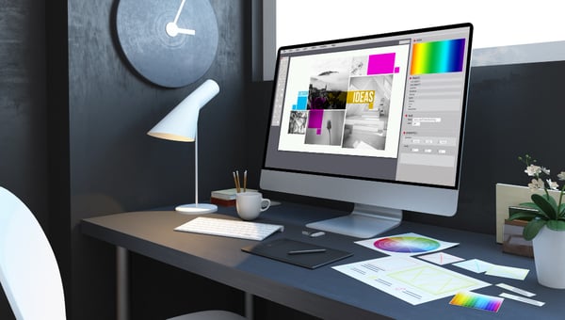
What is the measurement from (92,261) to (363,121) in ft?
3.20

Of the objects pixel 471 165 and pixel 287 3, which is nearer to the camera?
pixel 471 165

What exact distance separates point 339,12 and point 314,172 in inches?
30.0

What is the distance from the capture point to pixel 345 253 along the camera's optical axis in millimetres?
1198

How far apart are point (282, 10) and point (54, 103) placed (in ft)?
3.25

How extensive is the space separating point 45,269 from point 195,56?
1337mm

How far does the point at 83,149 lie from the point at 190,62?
51 centimetres

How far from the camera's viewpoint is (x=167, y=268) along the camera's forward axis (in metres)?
1.87

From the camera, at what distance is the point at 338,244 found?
1.31m

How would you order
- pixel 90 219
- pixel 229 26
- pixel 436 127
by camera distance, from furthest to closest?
pixel 229 26 > pixel 90 219 > pixel 436 127

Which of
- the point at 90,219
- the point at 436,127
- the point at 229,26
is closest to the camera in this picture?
the point at 436,127

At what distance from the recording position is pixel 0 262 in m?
0.55

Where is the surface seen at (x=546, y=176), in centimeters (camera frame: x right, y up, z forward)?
(69, -4, 135)

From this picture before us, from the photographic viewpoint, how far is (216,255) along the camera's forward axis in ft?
3.94

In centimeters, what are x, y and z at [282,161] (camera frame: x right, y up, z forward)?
(0, 0, 166)

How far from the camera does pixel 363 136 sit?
1.46 m

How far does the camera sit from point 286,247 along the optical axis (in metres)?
1.26

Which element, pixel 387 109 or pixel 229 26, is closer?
pixel 387 109

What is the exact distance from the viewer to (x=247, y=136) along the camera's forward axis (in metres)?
2.17

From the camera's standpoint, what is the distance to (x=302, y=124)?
5.31ft

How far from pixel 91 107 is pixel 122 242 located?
49 cm

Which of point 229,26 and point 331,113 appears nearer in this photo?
point 331,113

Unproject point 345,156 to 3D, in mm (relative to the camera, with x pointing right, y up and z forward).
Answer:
(181, 10, 1499)
